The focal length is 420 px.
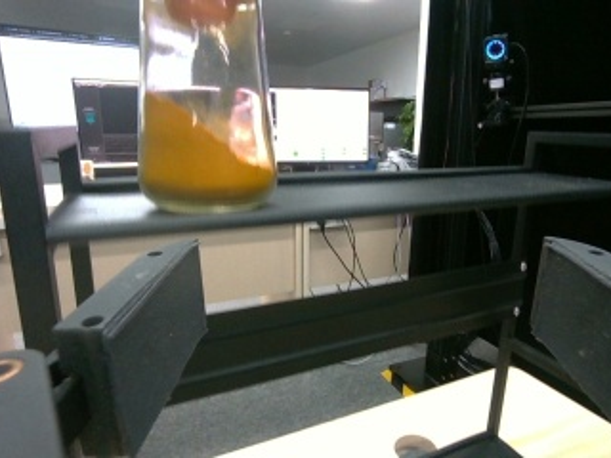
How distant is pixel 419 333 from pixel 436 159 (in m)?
1.081

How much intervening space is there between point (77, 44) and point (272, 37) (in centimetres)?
231.2

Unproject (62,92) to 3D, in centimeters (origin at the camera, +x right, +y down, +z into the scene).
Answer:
(-195.5, -110.1, 347.8)

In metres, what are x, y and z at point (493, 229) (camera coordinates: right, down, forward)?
(0.608, 0.003, 1.298)

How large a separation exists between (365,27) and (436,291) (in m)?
5.144

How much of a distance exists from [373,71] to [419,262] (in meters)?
4.757

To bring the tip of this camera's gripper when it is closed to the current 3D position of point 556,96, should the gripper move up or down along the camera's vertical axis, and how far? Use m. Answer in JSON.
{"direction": "up", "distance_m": 0.369}

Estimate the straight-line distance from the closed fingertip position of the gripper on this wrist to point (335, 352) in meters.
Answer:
0.195

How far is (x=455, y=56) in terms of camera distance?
1.213m

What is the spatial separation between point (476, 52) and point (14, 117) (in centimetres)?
358.6

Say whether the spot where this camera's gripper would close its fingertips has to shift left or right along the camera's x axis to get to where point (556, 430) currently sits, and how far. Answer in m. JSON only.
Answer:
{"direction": "right", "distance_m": 0.252}

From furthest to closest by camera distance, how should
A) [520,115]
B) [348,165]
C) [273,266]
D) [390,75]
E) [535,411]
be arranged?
[390,75] → [348,165] → [273,266] → [520,115] → [535,411]

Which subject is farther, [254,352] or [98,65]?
[98,65]

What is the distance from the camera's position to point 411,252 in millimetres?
1363

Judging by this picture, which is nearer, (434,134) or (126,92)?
(434,134)

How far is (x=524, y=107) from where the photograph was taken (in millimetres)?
1143

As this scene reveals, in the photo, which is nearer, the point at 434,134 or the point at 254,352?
the point at 254,352

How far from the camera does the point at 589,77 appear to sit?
99.3 cm

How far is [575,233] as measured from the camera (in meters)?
1.056

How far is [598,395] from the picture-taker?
74 mm

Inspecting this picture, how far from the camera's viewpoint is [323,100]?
210.2 centimetres

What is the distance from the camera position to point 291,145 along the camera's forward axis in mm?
2143

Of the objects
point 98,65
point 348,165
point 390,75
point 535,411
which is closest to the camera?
point 535,411

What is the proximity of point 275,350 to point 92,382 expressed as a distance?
20.8 centimetres

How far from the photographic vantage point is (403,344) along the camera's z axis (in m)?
0.316

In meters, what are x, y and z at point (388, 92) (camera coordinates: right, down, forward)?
(1.090, -1.782, 5.355)

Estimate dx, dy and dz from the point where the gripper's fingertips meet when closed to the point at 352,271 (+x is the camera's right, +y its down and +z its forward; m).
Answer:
(0.170, 0.163, 1.525)
